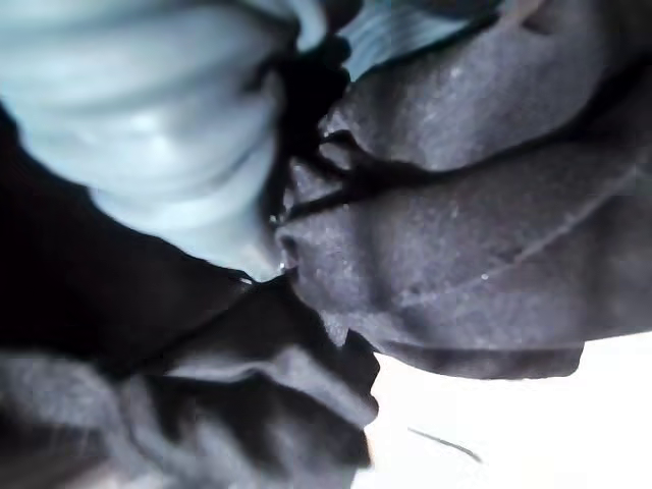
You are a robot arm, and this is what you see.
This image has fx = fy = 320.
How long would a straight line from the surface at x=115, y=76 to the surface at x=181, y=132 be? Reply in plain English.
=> In the real scene, the surface at x=115, y=76 and the surface at x=181, y=132 are separated by 1.3 cm, point to point.
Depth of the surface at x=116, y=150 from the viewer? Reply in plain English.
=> The surface at x=116, y=150 lies at roughly 6.4 cm from the camera.
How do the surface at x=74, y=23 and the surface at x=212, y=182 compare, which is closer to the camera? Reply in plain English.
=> Between the surface at x=212, y=182 and the surface at x=74, y=23, the nearer to the camera turns out to be the surface at x=74, y=23.
